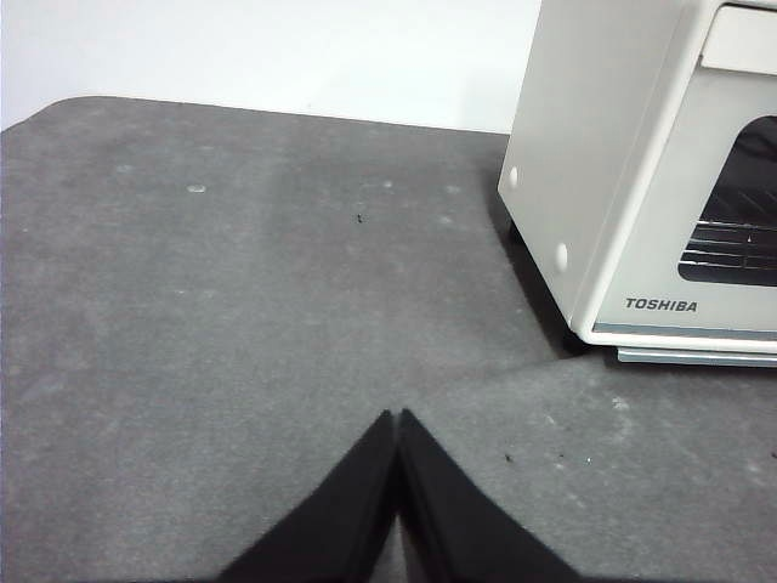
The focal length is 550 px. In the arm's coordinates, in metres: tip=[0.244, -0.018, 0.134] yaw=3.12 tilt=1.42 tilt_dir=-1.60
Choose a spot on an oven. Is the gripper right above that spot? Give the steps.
Oven: at (607, 157)
Spot straight below the gripper: below the image
Offset right in the image ≈ 0.104 m
Offset up in the image ≈ 0.184 m
Image right, in the arm's axes = (cos(yaw), sin(yaw)) = (cos(3.12), sin(3.12)) = (-1.000, 0.022)
Image up, in the arm's axes = (-sin(yaw), cos(yaw)) = (-0.022, -1.000)
Move = offset right × image right + offset up × image up = 0.104 × (-1.000, 0.022) + 0.184 × (-0.022, -1.000) = (-0.108, -0.182) m
New position = tip + move = (0.244, -0.018) + (-0.108, -0.182) = (0.136, -0.200) m
Length of the move = √((-0.108)² + (-0.182)²) = 0.212 m
Lined up (within 0.02 m)? 0.212 ≥ 0.02, so no
